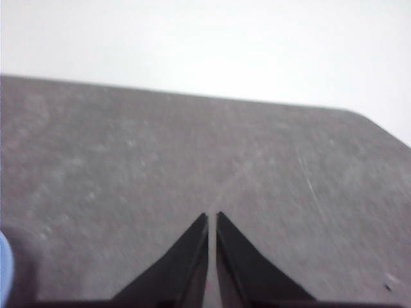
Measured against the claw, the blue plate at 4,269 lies left.
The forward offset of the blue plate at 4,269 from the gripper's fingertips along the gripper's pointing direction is 6.6 centimeters.
